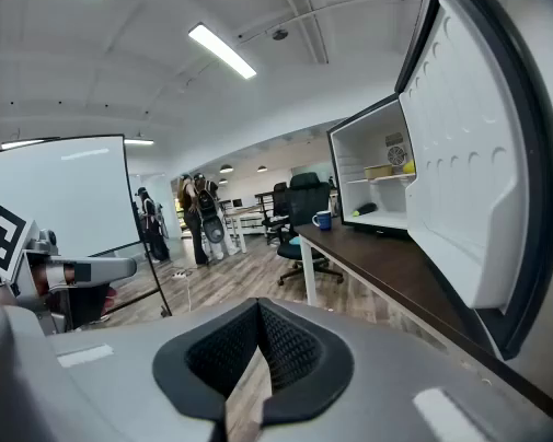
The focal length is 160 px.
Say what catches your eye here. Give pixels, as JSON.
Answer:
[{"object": "large white board", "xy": [62, 195]}]

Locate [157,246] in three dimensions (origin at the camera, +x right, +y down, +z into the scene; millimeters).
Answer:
(-2752, 629, 3267)

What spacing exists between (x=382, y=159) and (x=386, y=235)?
38.5 cm

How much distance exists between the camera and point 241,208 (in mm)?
3363

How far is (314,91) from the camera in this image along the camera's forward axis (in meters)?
2.87

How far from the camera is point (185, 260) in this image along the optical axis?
119.63 inches

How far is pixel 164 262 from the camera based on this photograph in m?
3.14

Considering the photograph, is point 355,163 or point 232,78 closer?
point 355,163

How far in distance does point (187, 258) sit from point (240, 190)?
2838 millimetres

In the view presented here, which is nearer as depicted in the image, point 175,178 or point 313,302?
point 313,302

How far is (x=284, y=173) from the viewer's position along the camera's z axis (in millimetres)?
4707

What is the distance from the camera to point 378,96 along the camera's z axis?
2517 mm

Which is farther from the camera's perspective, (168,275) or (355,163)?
(168,275)

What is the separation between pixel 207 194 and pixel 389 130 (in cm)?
246.8

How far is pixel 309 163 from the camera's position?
4415mm

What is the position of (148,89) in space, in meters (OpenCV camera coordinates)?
(-2.632, -2.779, 2.272)

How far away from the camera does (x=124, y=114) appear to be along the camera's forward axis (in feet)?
8.51

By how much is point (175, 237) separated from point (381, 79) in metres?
7.05
